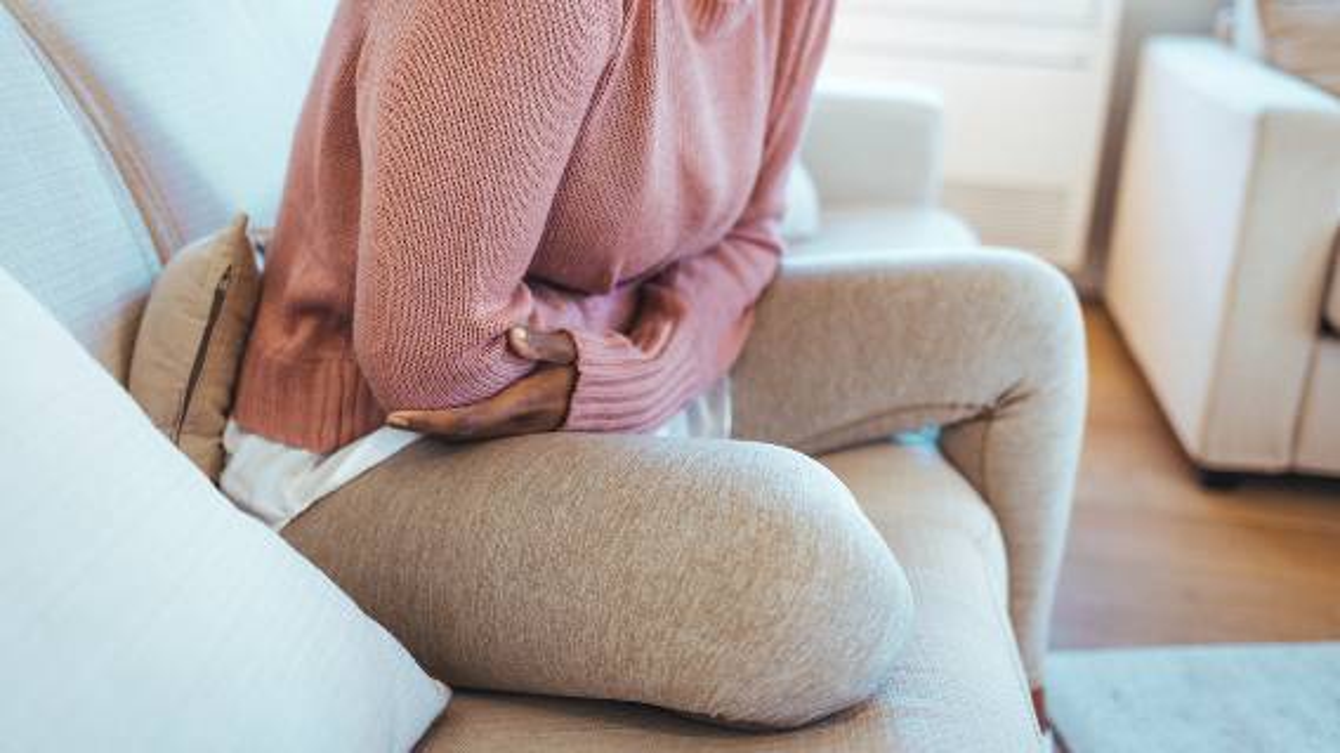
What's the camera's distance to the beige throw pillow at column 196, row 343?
1.69 metres.
